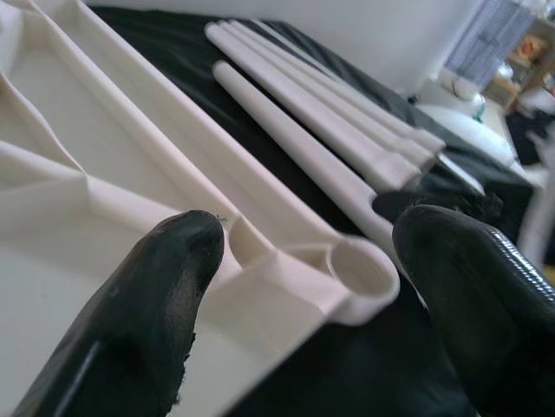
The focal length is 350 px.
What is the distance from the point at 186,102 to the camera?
33.4 centimetres

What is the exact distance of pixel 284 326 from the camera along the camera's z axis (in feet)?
0.642

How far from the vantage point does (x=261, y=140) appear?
377mm

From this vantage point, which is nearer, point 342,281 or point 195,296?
point 195,296

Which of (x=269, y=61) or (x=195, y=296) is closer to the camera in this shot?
(x=195, y=296)

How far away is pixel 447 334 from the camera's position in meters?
0.076

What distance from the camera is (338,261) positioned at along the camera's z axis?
255mm

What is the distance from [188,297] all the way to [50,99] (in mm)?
297

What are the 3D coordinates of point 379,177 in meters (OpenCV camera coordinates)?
(0.103, -0.029, 0.360)

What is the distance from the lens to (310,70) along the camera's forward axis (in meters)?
0.510

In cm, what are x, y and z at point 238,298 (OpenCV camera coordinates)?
(-2.4, 5.3, 20.1)

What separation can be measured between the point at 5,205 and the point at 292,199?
19.0 centimetres

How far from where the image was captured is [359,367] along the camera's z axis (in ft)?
0.732

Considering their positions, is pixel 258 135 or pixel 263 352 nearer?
pixel 263 352

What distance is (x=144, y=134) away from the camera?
29.5 cm

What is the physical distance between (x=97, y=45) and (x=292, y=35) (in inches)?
18.56

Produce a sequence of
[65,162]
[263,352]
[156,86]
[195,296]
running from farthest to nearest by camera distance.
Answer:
[156,86], [65,162], [263,352], [195,296]

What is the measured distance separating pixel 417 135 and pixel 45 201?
1.273 feet

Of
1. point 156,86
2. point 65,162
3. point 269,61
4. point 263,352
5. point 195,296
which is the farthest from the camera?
point 269,61

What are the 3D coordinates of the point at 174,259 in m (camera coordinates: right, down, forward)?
(-0.022, 0.011, 0.071)

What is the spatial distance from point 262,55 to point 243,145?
219mm

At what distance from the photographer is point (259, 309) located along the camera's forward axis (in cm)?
19.9

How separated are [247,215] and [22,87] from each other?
217mm
